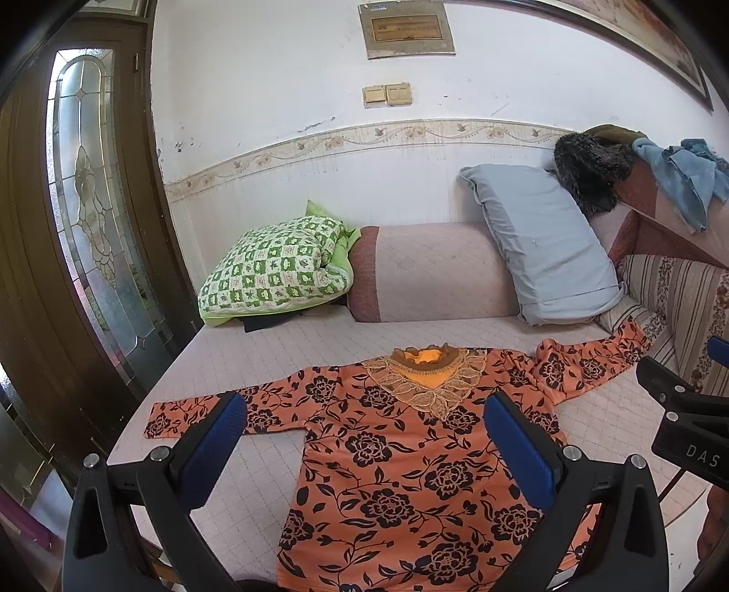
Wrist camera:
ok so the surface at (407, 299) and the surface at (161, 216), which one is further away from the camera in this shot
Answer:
surface at (161, 216)
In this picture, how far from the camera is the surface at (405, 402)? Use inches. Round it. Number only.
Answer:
21
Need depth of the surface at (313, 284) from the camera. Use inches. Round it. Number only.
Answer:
28
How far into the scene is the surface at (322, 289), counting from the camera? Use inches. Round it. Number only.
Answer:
28
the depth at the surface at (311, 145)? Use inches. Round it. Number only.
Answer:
37
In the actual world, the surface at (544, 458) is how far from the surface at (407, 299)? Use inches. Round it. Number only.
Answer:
30
